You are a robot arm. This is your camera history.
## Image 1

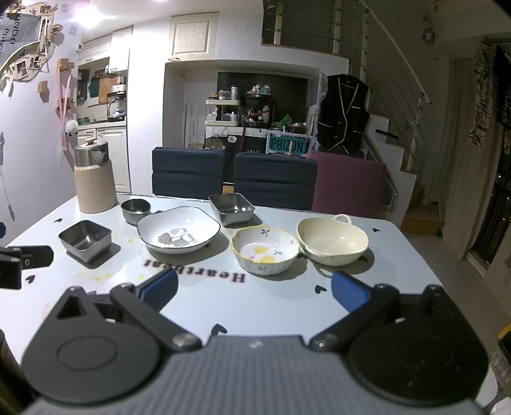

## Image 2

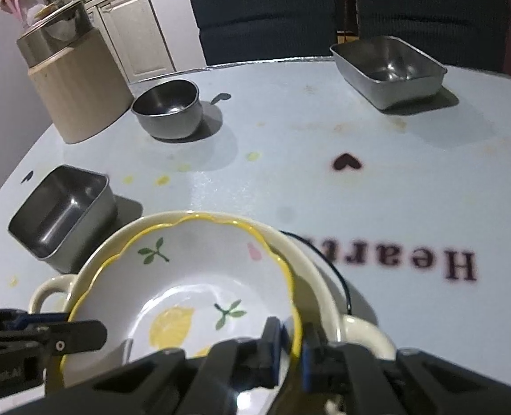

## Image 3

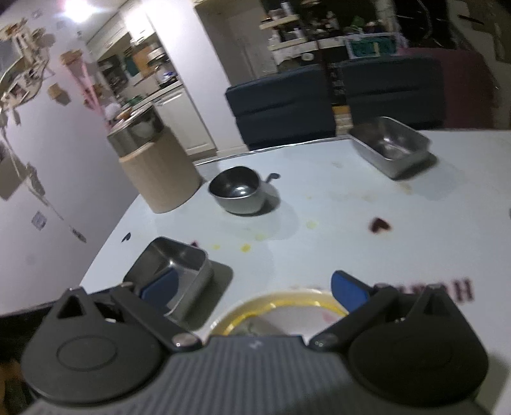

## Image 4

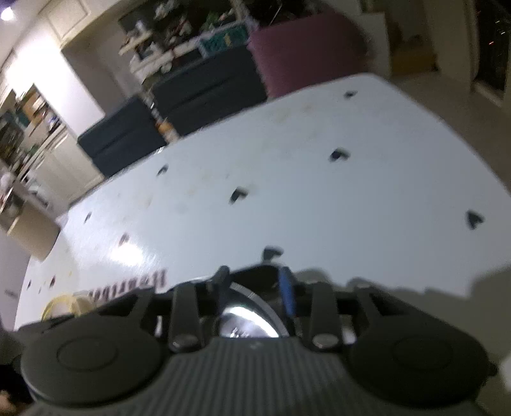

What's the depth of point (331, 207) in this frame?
255 millimetres
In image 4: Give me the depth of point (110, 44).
1305 millimetres
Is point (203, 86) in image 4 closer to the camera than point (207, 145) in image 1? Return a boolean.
True
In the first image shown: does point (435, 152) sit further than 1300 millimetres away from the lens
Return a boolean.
True
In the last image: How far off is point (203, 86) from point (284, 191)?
571 millimetres
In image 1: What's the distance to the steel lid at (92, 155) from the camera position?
540 millimetres
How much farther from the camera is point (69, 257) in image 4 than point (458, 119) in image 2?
76 millimetres
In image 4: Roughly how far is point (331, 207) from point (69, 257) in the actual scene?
537 millimetres
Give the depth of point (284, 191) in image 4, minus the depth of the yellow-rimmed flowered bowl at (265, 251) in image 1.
-286 millimetres
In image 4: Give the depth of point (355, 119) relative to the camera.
328 millimetres
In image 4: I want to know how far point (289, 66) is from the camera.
1271 millimetres
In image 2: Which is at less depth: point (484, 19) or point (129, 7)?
Point (484, 19)
